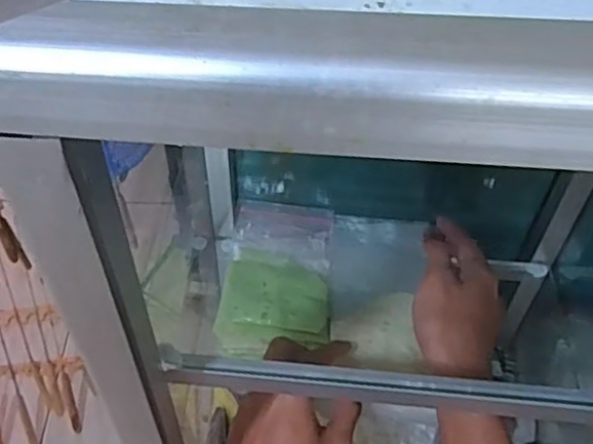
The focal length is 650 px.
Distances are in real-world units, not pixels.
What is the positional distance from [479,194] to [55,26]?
0.625 meters

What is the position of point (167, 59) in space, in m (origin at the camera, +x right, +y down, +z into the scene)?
(-0.035, -0.045, 0.173)

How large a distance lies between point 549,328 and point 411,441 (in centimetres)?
23.4

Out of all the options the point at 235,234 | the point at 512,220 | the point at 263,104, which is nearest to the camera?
the point at 263,104

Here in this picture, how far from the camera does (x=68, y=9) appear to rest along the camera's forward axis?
0.607 feet

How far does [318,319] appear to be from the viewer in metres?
0.592

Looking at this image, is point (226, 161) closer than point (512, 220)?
Yes

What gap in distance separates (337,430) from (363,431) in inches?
6.90

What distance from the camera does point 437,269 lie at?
1.717 ft

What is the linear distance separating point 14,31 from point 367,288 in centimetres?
49.6

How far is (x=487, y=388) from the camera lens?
0.373 meters

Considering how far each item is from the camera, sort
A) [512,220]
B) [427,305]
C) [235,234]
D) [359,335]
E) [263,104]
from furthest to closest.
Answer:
[512,220]
[235,234]
[359,335]
[427,305]
[263,104]

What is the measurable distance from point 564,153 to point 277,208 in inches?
19.29

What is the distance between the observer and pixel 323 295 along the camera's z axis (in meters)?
0.611

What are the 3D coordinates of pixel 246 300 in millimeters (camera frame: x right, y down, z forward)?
(-47, 71, 601)

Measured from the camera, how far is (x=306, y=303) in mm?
605

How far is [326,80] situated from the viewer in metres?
0.171

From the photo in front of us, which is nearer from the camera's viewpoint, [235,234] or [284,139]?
[284,139]

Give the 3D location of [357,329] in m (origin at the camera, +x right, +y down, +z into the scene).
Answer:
(0.053, 0.094, 0.593)

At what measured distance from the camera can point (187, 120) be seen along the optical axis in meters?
0.183

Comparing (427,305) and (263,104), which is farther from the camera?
(427,305)

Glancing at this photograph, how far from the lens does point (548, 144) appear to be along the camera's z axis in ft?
0.596

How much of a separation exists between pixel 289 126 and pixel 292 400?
0.344 metres
